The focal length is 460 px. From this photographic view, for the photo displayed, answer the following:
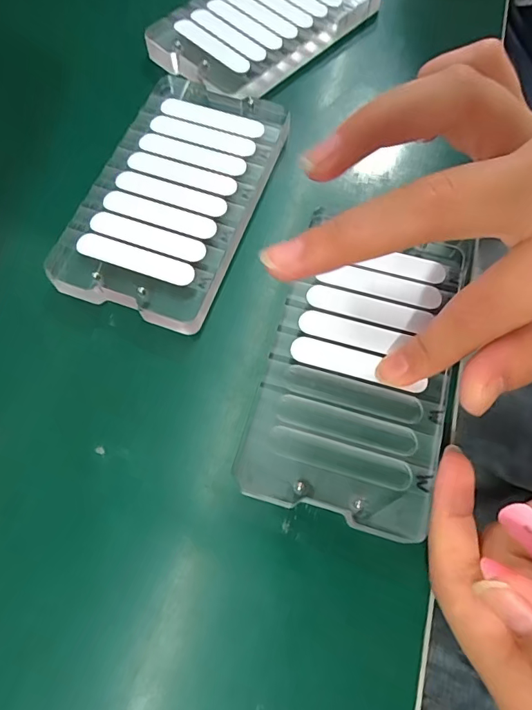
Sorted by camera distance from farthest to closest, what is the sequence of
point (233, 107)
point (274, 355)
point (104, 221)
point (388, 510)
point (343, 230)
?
point (233, 107)
point (104, 221)
point (274, 355)
point (388, 510)
point (343, 230)

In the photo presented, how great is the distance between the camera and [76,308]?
192 millimetres

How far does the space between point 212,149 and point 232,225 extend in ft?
0.143

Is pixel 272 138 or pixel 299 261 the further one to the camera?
pixel 272 138

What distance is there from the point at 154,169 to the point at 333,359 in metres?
0.120

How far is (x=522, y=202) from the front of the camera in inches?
5.04

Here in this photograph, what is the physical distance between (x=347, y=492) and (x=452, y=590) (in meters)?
0.042

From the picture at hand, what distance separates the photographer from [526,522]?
0.451ft

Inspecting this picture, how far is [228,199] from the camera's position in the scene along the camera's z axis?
0.657ft

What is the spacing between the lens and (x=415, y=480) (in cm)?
15.7

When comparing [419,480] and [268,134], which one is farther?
[268,134]

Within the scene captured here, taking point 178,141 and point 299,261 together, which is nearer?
point 299,261

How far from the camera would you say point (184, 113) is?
0.721 feet

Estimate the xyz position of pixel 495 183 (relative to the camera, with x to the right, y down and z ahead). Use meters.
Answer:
(0.063, -0.047, 0.126)

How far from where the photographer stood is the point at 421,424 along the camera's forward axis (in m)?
0.165

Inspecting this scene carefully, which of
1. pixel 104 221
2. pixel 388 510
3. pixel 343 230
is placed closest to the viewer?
pixel 343 230

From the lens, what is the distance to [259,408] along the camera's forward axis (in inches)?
6.55

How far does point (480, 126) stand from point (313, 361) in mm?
91

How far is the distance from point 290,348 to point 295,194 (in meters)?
0.085

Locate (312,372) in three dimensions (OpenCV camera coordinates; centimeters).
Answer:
(1.7, 0.6, 17.1)

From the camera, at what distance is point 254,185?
8.04 inches

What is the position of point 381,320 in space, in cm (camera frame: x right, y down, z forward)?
(4.5, -1.4, 17.9)

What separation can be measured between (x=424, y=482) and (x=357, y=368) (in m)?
0.046
